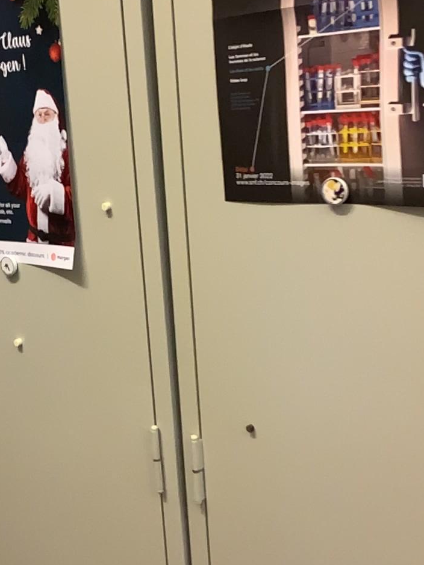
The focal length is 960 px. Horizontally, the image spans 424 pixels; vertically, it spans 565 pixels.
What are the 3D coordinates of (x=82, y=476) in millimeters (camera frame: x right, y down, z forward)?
(-185, 277, 1377)

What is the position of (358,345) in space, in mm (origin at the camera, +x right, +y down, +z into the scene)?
(155, 67, 1046)

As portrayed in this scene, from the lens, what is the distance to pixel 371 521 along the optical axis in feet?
3.56

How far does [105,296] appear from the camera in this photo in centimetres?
128

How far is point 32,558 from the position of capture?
1487 mm

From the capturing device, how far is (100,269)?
1270 mm

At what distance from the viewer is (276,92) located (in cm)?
104

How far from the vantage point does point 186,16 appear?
3.61ft

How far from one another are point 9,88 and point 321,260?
0.52 metres

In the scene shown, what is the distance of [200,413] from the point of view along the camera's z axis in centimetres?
122

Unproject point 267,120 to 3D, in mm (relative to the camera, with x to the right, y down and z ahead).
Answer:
(61, -179, 1058)

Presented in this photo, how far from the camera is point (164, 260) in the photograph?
1204 mm

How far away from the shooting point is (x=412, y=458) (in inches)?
40.7
